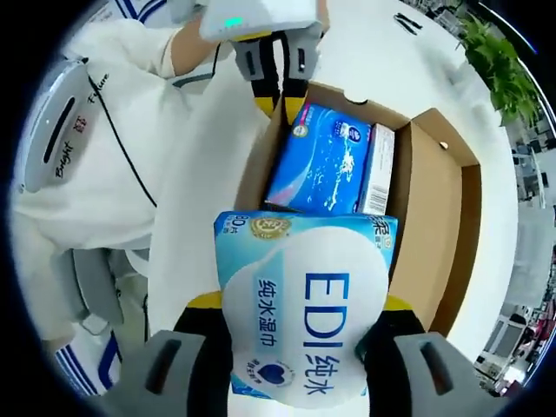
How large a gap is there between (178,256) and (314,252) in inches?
9.61

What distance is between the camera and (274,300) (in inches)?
2.68

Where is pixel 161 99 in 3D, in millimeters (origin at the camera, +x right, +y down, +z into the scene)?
(-232, -202, 216)

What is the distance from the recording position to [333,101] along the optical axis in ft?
0.598

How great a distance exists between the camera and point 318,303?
0.213 feet

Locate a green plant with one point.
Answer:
(495, 52)

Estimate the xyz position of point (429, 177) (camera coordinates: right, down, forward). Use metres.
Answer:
(0.165, -0.042, 0.170)

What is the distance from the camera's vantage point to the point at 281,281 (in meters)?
0.069

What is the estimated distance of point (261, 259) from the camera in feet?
0.245

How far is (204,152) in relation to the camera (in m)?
0.242

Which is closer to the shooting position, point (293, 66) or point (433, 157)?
point (293, 66)

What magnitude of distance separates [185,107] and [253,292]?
1.095 ft

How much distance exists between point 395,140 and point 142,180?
37.5 centimetres

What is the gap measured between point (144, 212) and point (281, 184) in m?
0.237

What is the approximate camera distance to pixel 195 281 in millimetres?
229

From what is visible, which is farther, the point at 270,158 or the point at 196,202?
the point at 196,202

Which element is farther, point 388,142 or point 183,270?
point 183,270

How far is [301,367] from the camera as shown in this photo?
0.200ft
